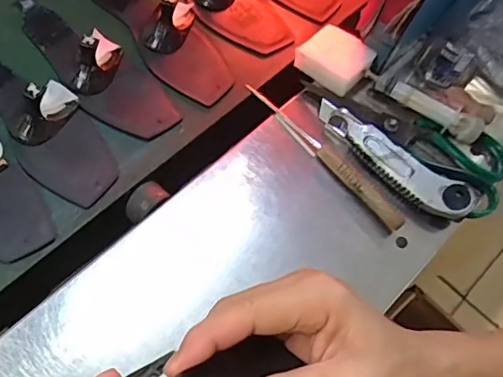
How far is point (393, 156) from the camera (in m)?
0.471
